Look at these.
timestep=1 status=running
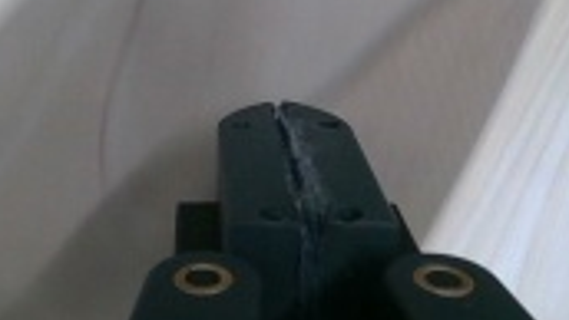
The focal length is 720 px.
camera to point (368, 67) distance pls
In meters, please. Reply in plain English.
About 0.14 meters.
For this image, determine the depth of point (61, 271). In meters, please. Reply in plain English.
It's 0.12 meters away.
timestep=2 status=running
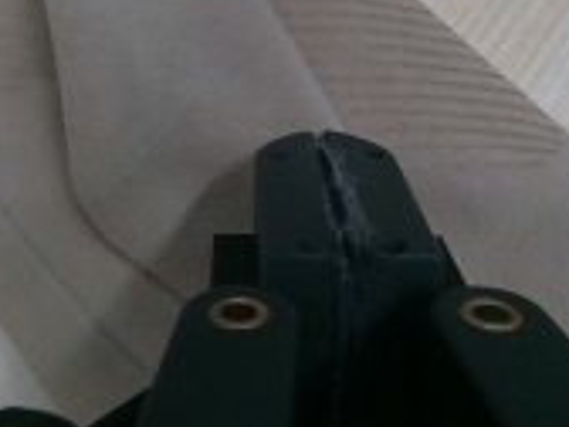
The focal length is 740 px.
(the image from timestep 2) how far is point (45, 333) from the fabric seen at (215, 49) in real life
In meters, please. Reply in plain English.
0.05 meters
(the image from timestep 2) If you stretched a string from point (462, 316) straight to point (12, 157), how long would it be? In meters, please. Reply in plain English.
Roughly 0.07 meters.
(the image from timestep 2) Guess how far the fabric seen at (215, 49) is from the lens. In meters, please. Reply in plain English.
Roughly 0.11 meters.
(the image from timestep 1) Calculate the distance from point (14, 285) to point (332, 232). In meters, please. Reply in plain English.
My estimate is 0.07 meters.
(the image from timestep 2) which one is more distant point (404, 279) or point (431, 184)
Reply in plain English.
I think point (431, 184).
